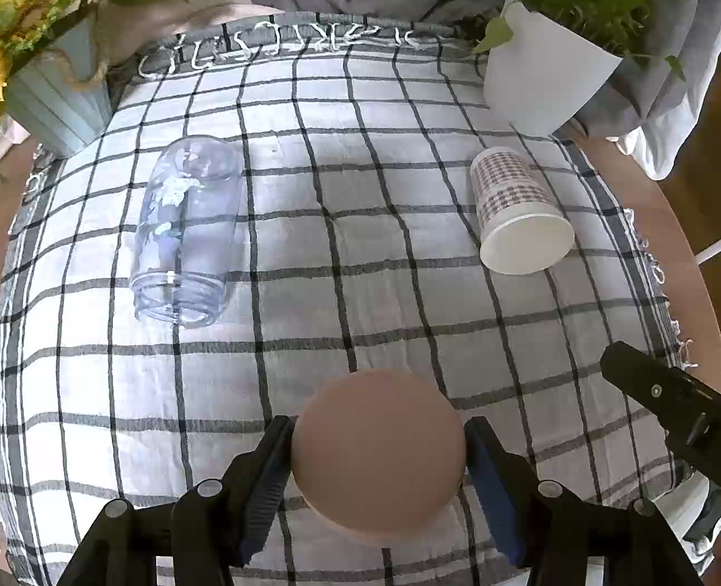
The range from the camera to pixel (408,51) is 0.385 m.
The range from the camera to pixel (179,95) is 0.325 m.
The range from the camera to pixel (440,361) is 0.224 m.
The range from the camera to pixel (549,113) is 0.311 m.
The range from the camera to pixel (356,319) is 0.230 m.
